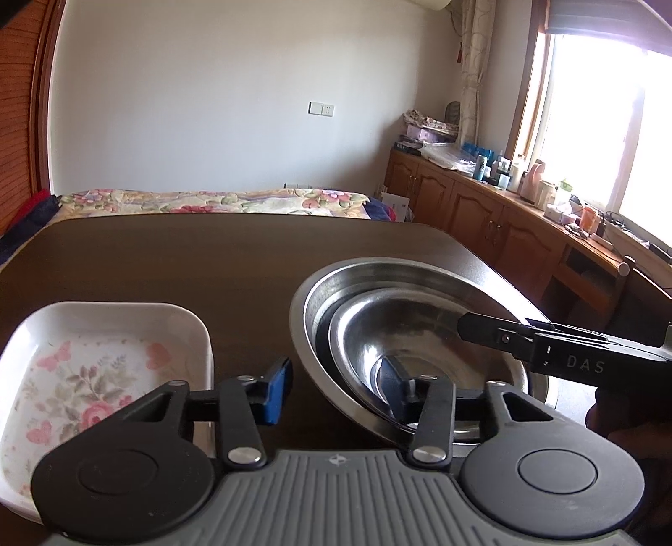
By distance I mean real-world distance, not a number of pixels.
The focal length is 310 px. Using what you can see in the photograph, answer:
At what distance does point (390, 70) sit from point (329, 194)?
124.5cm

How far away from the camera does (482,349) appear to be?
8.22 inches

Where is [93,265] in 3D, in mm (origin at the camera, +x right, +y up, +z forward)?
(-269, 33, 263)

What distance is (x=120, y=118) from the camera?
1394 mm

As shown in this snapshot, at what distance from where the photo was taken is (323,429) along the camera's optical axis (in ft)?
0.578

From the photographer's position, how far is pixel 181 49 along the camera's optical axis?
1296 mm

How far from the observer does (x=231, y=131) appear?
5.713ft

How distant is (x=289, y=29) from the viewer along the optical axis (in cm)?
144.8

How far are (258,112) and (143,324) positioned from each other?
1.997 metres

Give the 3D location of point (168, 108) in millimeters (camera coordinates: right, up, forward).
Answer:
(-1079, 1169, 1499)

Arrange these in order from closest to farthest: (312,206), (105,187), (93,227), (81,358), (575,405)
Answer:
(81,358), (575,405), (93,227), (312,206), (105,187)

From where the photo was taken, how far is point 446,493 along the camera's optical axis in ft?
0.161

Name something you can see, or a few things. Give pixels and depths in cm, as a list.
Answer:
- smaller steel bowl (378, 336): 21.5 cm

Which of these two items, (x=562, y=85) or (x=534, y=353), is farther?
(x=562, y=85)

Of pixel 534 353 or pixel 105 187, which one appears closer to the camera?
pixel 534 353

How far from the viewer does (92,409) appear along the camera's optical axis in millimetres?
130

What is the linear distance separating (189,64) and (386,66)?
132.8cm

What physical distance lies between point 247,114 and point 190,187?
0.610 m
